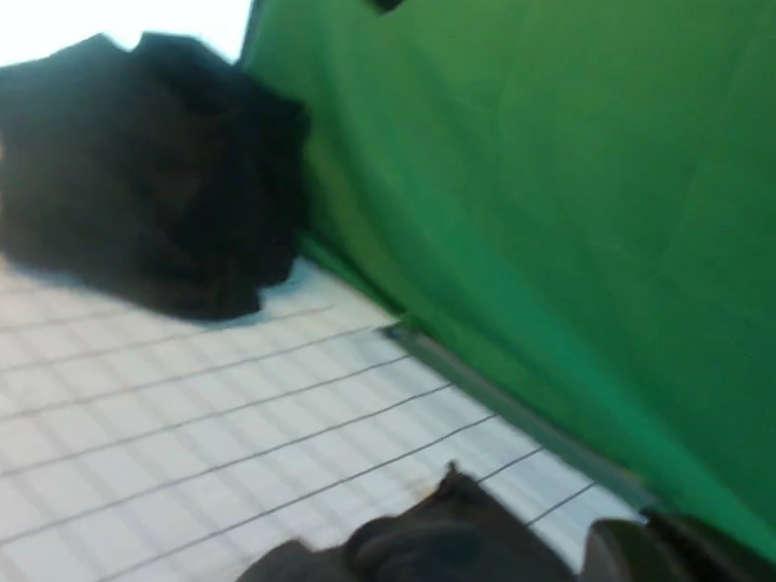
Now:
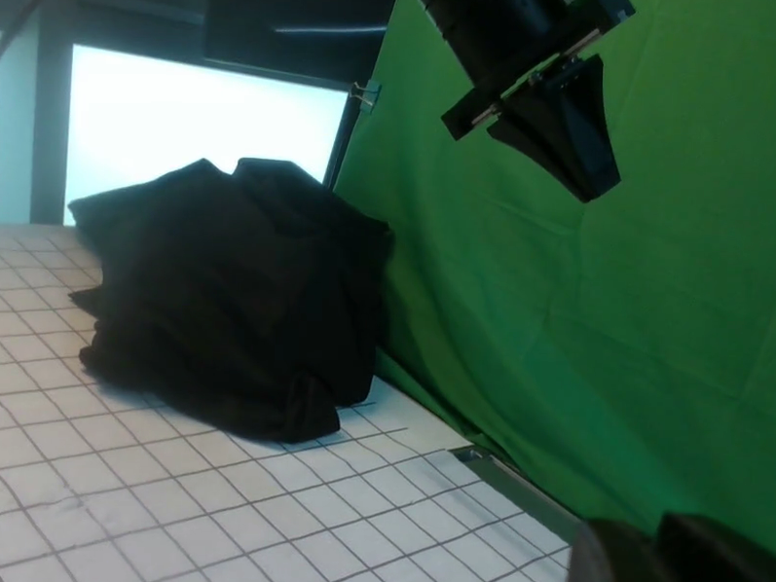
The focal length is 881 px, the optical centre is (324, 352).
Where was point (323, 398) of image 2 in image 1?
[244, 277]
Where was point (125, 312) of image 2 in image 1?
[28, 190]
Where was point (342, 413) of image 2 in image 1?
[265, 292]
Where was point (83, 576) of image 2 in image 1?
[2, 449]
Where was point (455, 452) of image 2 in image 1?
[381, 329]
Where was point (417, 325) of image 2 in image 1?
[338, 206]
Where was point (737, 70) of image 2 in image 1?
out of view
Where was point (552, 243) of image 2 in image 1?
[474, 117]
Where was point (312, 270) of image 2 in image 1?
[230, 144]
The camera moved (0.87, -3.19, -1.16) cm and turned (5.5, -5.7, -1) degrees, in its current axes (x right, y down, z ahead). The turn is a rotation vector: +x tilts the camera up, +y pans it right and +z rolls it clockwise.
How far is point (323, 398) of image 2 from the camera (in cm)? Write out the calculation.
Match in image 1: (244, 277)
Lens distortion: small
Corrected for the turn = (244, 277) rotated by (-5.5, 5.7, 1) degrees = (333, 361)
Disparity in y = 361 - 398 = -37 px
Pixels from centre = 361 - 352 = 9 px
Depth = (focal length × move down - pixels from centre × move ahead) / disparity = (881 × (-3.19) - 9 × (-1.16)) / (-37) = (-2810.39 - (-10.44)) / (-37) = -2799.95 / (-37) = 75.7 cm
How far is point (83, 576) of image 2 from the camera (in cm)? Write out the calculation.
Match in image 1: (2, 449)
Lens distortion: small
Corrected for the turn = (2, 449) rotated by (-5.5, 5.7, 1) degrees = (92, 527)
Disparity in y = 527 - 576 = -49 px
Pixels from centre = 527 - 352 = 175 px
Depth = (focal length × move down - pixels from centre × move ahead) / disparity = (881 × (-3.19) - 175 × (-1.16)) / (-49) = (-2810.39 - (-203)) / (-49) = -2607.39 / (-49) = 53.2 cm
